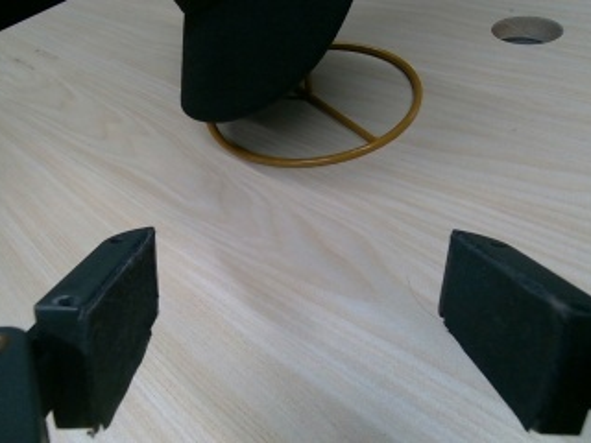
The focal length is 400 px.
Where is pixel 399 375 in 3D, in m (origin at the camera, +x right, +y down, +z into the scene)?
(0.042, 0.063, 0.168)

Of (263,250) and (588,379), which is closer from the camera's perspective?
(588,379)

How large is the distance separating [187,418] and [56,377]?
0.118m

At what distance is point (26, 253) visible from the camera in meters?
0.232

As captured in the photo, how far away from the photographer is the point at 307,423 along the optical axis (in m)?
0.159

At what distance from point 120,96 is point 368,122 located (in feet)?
0.714

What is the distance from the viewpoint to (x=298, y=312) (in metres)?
0.191

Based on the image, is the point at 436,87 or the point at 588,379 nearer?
the point at 588,379

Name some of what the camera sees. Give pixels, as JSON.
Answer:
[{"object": "gold wire stand", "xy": [331, 120]}]

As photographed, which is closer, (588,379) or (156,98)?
(588,379)

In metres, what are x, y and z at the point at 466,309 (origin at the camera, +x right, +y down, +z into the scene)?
(0.037, 0.019, 0.091)

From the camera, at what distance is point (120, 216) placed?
0.804 ft

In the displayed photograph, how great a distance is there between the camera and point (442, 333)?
17.8 centimetres

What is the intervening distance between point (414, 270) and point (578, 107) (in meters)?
0.169

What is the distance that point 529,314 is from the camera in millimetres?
73

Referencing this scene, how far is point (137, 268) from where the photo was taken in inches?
3.11

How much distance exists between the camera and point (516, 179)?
0.770 ft

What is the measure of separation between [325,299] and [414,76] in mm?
196
